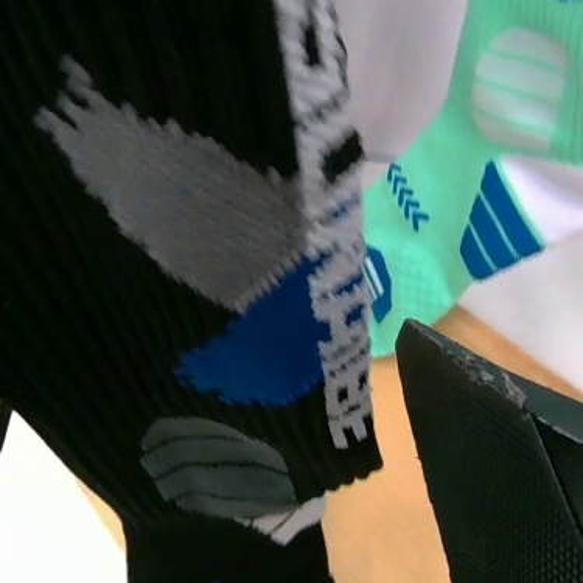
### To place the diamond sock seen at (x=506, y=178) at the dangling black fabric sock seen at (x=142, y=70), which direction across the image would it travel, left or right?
Left.

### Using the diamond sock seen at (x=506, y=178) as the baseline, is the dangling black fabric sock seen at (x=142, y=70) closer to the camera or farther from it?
Closer.

